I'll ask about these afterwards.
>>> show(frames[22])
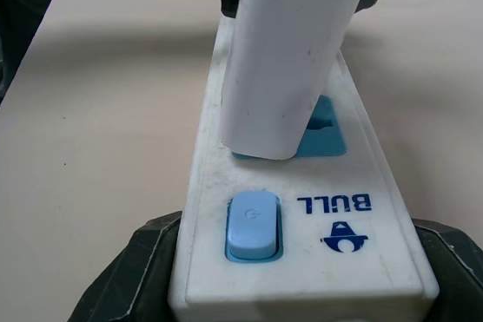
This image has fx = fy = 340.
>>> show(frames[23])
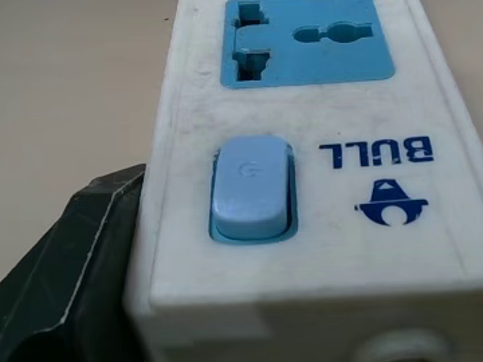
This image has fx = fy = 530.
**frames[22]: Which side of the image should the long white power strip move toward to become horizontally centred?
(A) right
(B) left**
B

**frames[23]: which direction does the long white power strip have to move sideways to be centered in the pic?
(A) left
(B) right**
A

